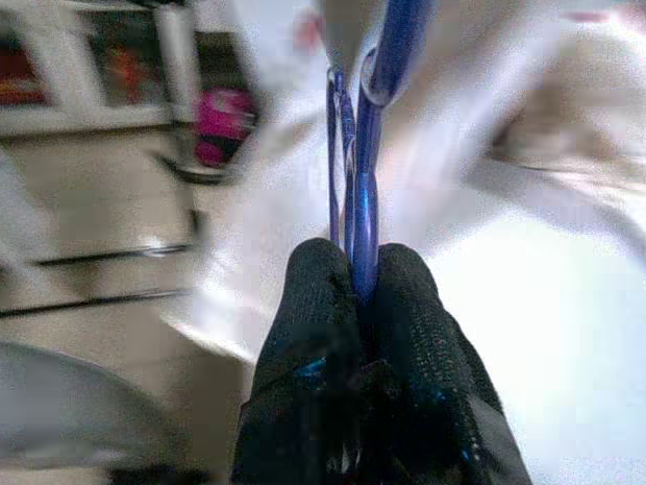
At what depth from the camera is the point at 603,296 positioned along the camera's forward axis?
0.259 metres

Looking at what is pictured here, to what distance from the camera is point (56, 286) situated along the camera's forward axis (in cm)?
92.5

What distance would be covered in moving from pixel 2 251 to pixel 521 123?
0.967 m

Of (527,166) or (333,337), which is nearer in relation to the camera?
(333,337)

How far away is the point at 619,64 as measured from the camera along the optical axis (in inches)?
10.59

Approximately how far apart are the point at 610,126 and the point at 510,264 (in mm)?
124

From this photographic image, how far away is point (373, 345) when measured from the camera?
0.229ft

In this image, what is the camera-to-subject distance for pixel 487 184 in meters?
0.310

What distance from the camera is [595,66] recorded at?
10.90 inches

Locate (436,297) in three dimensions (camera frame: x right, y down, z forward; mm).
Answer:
(20, 10, 74)

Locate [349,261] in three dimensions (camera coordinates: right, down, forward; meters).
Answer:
(0.005, 0.004, 0.081)

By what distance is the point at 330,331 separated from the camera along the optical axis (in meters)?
0.063

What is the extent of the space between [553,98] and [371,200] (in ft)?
0.949

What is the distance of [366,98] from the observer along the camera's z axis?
6.8 cm

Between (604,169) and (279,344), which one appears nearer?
(279,344)

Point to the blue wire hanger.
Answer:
(361, 147)

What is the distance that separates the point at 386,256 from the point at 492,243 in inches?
8.53
